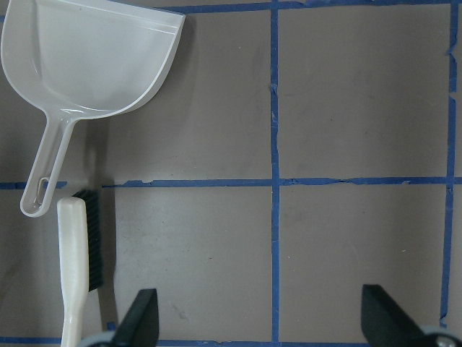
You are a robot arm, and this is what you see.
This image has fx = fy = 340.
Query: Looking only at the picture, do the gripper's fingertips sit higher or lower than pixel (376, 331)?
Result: The gripper's fingertips are higher in the picture.
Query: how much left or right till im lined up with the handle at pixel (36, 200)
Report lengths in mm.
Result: Roughly 250 mm left.
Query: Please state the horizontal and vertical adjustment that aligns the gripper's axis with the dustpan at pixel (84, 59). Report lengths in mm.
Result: Move the gripper 220 mm left and 181 mm up.
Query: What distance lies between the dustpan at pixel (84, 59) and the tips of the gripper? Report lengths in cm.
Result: I'd put it at 43.6 cm.
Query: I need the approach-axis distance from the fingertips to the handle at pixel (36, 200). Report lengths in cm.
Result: Estimated 24.5 cm.
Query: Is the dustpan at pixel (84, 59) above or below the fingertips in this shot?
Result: In the shot, the dustpan at pixel (84, 59) is above the fingertips.
